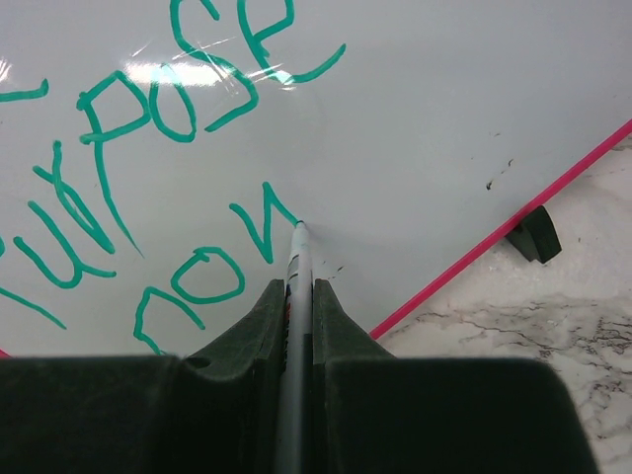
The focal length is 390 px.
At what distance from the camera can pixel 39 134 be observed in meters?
0.15

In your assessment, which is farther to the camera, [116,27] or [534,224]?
[534,224]

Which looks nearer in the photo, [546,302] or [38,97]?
[38,97]

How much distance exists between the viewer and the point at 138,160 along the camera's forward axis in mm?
159

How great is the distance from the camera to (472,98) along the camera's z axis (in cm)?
15.9

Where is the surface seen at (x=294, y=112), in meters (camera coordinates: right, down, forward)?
(-0.010, -0.052, 0.158)

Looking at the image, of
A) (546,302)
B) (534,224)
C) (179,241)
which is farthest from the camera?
(546,302)

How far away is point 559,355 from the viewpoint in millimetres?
215

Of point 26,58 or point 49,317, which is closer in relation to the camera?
point 26,58

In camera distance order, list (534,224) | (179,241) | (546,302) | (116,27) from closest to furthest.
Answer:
1. (116,27)
2. (179,241)
3. (534,224)
4. (546,302)

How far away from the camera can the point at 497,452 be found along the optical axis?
1.23 inches

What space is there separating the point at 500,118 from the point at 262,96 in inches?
3.93

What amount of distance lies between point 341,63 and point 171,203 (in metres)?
0.09

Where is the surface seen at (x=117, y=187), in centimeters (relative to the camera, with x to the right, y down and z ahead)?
(-8.5, -2.2, 16.2)

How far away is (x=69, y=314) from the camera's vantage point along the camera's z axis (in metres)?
0.18

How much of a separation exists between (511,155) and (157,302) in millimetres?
173

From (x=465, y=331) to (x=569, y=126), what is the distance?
4.78 inches

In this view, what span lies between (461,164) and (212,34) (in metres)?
0.12

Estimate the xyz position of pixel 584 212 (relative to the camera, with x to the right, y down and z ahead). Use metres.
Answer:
(0.152, -0.015, 0.220)

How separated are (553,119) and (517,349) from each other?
0.13 metres

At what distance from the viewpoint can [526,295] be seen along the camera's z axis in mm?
222

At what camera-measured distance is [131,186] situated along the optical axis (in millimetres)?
162

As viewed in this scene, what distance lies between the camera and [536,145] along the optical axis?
16.8 cm
